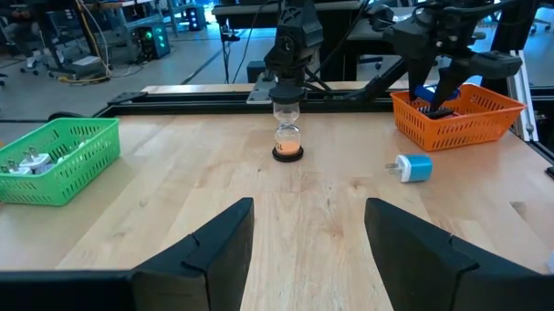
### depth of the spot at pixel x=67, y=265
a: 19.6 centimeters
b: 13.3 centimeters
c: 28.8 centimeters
c: 28.8 centimeters

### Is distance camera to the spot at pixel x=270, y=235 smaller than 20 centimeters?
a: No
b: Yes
a: No

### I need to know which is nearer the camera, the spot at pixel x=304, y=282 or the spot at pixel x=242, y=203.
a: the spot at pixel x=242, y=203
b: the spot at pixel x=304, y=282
a: the spot at pixel x=242, y=203

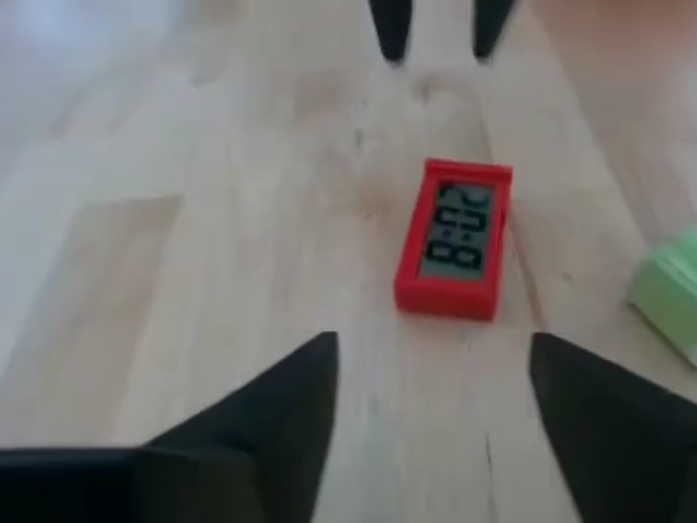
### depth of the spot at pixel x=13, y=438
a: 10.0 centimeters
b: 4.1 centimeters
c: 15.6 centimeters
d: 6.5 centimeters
c: 15.6 centimeters

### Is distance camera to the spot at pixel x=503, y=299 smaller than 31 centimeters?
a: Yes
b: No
a: Yes

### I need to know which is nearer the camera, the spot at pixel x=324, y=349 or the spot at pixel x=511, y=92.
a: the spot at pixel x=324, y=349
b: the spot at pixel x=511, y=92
a: the spot at pixel x=324, y=349

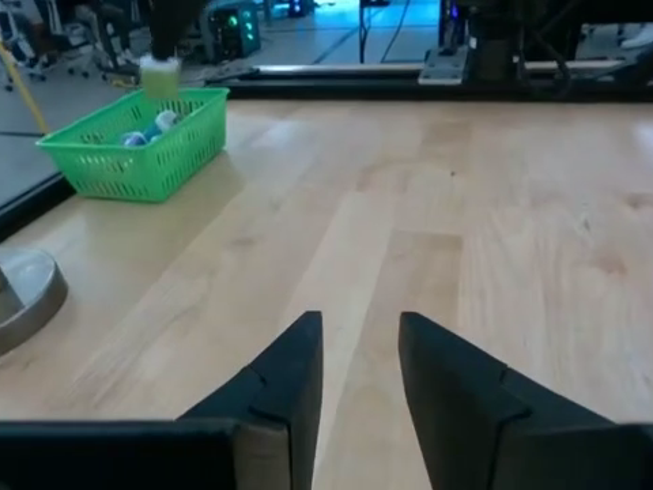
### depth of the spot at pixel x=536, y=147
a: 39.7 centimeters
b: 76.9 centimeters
a: 39.7 centimeters

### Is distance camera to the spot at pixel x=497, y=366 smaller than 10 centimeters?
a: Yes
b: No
a: Yes

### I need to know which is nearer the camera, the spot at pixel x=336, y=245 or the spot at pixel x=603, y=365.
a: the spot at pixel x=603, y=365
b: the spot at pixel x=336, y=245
a: the spot at pixel x=603, y=365

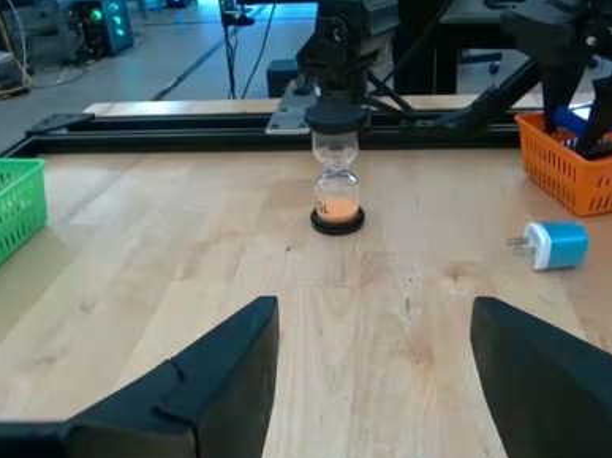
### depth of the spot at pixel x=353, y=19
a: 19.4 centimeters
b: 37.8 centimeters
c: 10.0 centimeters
b: 37.8 centimeters

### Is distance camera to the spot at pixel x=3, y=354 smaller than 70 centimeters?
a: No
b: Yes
b: Yes

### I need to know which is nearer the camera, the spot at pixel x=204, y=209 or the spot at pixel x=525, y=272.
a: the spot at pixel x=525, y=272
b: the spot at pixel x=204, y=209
a: the spot at pixel x=525, y=272

